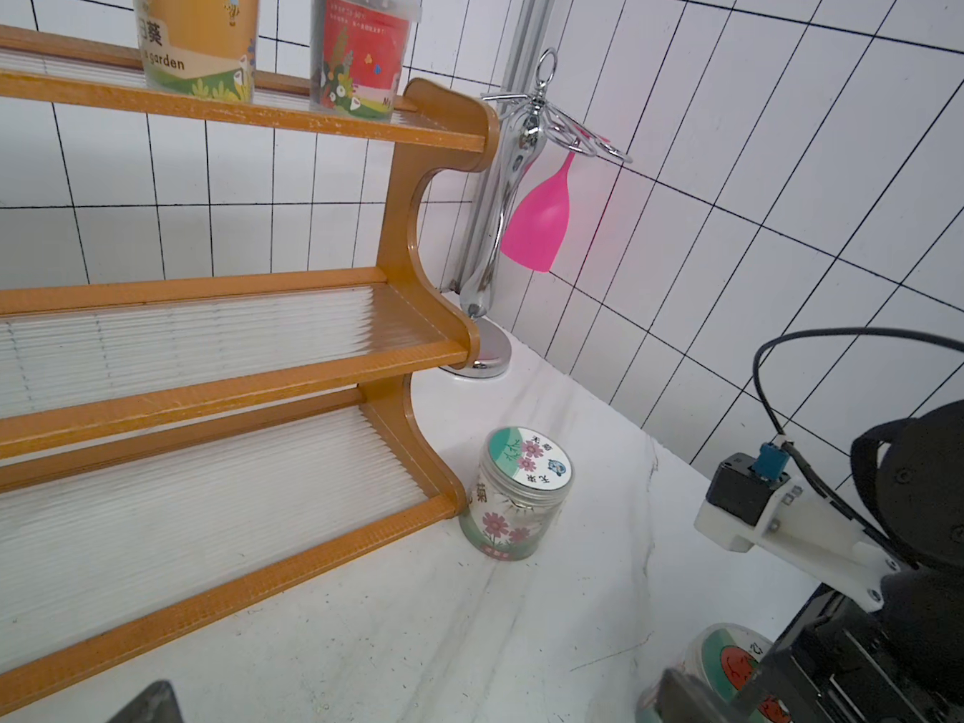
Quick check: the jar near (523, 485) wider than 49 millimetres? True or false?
true
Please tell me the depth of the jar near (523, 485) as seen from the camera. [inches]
15.4 inches
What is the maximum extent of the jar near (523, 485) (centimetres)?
11.1 centimetres
